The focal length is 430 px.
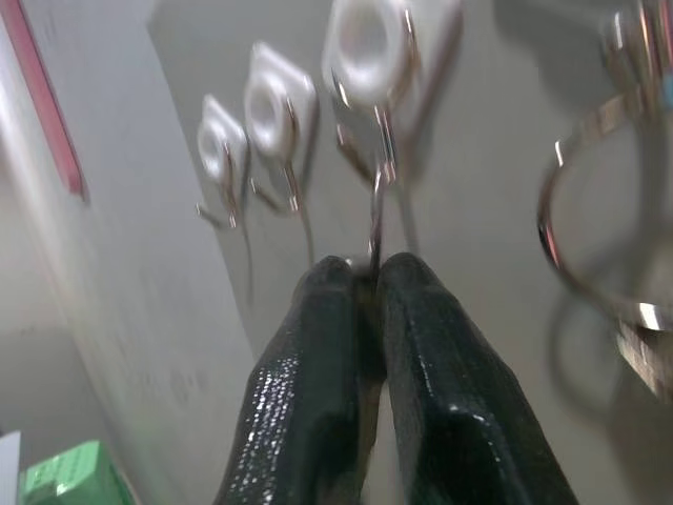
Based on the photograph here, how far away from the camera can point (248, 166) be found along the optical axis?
0.198 m

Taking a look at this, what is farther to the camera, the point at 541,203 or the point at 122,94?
the point at 122,94

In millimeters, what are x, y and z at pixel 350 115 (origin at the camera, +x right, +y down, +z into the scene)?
(4, -42, 133)

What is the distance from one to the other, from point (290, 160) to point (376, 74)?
6.3cm

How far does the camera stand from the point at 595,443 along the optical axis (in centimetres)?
9.9

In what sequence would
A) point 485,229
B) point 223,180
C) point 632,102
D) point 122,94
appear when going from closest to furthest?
point 632,102 < point 485,229 < point 223,180 < point 122,94

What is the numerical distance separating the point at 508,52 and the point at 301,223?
0.341 ft

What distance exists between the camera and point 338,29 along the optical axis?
0.122 meters

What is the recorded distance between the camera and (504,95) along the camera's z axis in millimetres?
95

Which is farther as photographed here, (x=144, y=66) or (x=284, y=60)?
(x=144, y=66)

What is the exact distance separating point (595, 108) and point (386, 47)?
5.2 cm

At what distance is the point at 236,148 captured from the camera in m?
0.199

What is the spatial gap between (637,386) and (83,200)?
700 millimetres

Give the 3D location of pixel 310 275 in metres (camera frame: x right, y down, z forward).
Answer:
(-0.006, 0.006, 0.091)

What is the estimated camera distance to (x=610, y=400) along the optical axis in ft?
0.307

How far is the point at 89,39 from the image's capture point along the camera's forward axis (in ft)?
1.184

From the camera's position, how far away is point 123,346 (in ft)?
2.415

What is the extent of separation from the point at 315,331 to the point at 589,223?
0.201ft

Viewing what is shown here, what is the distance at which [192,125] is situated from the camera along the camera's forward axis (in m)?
0.239

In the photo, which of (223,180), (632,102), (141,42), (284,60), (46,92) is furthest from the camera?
(46,92)

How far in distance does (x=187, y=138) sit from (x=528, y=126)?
8.17 inches

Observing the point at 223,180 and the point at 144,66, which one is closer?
the point at 223,180

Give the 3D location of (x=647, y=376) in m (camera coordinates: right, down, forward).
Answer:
(0.063, 0.026, 0.086)
